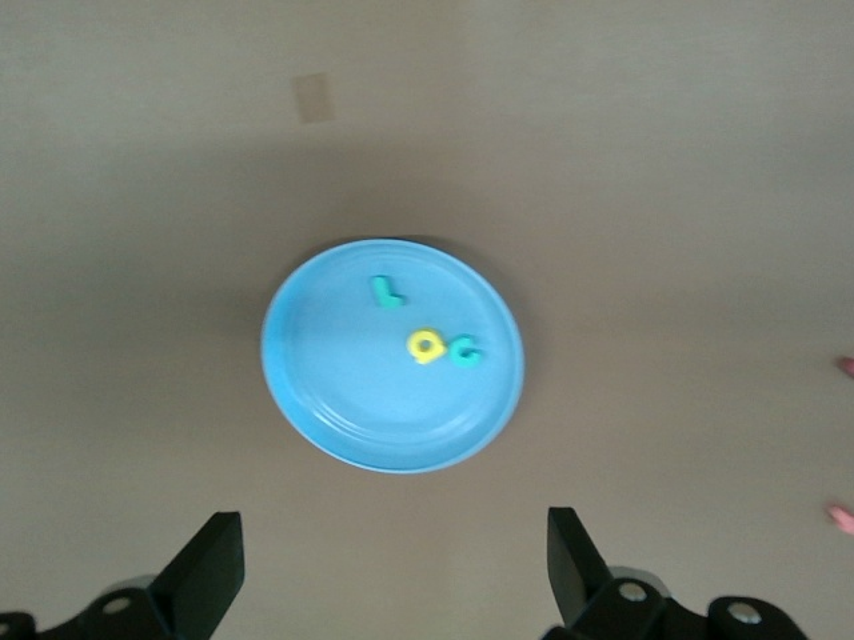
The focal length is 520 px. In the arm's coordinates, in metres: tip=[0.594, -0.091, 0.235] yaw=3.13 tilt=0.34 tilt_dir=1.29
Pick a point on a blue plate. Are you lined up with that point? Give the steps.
Blue plate: pixel (392, 399)
Going straight down, the gripper lands at: (445, 280)
Error right in the picture ≈ -0.044 m
Error up in the picture ≈ -0.103 m
Picture right, in the arm's axes = (cos(yaw), sin(yaw)) = (cos(3.13), sin(3.13)) = (-1.000, 0.012)
Picture up, in the arm's axes = (-sin(yaw), cos(yaw)) = (-0.012, -1.000)
Move = error right × picture right + error up × picture up = -0.044 × (-1.000, 0.012) + (-0.103) × (-0.012, -1.000) = (0.045, 0.102) m
Goal = tip + move = (0.594, -0.091) + (0.045, 0.102) = (0.639, 0.011) m
Distance to move = √(0.045² + 0.102²) = 0.111 m
Lined up (within 0.02 m)? 0.111 ≥ 0.02, so no
